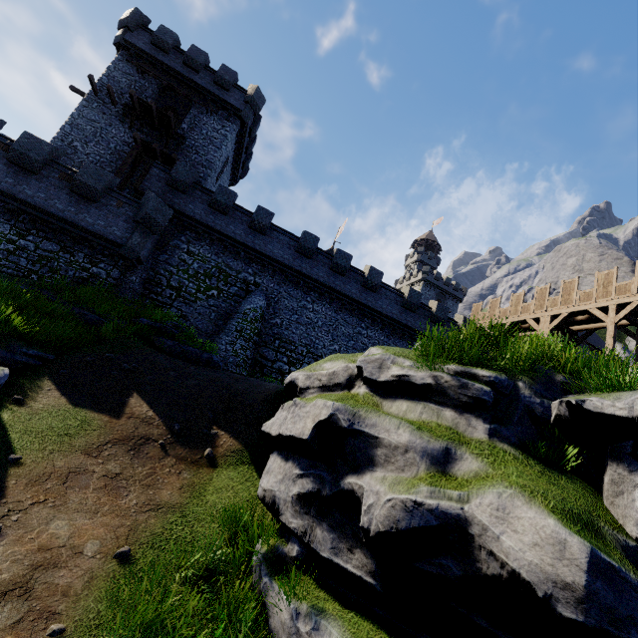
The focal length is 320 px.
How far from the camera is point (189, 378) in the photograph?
13.2m

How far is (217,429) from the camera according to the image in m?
10.9

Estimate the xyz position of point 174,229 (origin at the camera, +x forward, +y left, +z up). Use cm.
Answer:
(2172, 981, 607)

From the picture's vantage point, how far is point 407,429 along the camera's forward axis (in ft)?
18.4

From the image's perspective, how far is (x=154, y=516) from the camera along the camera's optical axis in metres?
7.10

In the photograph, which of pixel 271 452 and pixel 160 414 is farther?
pixel 160 414

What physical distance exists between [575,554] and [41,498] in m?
8.76

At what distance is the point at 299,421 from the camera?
6621 mm

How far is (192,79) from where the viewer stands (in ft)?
84.3

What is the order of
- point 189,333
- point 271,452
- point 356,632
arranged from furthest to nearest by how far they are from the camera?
point 189,333 → point 271,452 → point 356,632

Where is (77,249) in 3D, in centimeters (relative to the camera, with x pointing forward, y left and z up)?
(1747, 1324, 379)

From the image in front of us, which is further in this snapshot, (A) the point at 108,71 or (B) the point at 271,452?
(A) the point at 108,71

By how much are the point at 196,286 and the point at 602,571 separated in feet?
73.3

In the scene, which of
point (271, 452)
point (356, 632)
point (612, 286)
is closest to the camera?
point (356, 632)

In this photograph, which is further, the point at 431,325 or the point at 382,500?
the point at 431,325

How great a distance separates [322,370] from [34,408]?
25.2 feet

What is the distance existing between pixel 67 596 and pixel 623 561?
25.2 feet

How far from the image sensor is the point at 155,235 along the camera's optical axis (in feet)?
65.8

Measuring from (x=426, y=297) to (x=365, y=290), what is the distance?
141 feet

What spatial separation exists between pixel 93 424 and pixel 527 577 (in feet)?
33.0

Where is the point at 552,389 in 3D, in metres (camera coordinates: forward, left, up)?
(6.25, -4.58, -1.38)

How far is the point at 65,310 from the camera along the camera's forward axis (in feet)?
42.2

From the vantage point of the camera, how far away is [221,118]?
26.5 m
